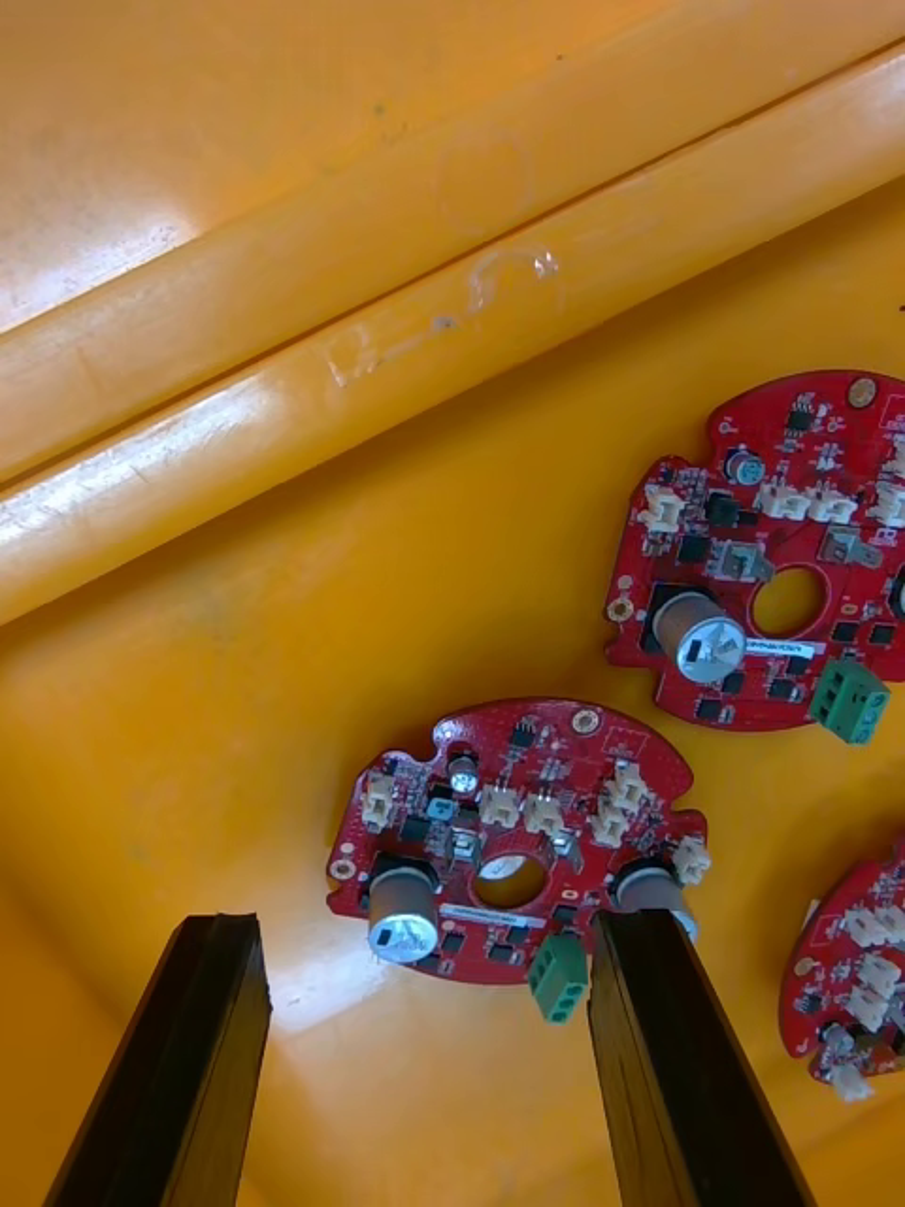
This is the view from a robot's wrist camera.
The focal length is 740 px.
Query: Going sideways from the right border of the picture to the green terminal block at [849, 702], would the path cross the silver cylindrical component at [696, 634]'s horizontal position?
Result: no
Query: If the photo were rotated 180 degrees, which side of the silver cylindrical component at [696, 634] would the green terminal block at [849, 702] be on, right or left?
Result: left
